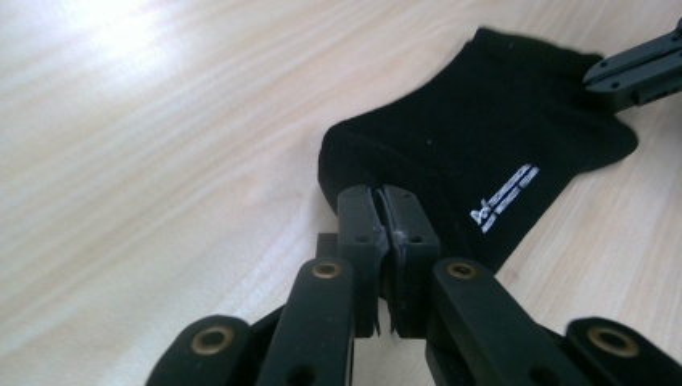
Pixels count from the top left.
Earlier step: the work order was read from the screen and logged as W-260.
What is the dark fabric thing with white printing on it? It looks like a black sock.
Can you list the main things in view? Black sock, two grippers, wood-grain surface
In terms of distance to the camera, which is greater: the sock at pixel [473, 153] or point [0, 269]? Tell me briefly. The sock at pixel [473, 153] is the farther one.
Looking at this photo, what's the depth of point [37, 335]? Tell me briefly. Estimated at 112 mm.
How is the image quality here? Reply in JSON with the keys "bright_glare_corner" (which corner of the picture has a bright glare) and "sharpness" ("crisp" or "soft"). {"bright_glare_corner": "top left", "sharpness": "soft"}
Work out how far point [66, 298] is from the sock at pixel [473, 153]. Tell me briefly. Approximately 173 mm.
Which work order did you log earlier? W-260
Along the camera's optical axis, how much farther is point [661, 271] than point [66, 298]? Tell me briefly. by 40 mm
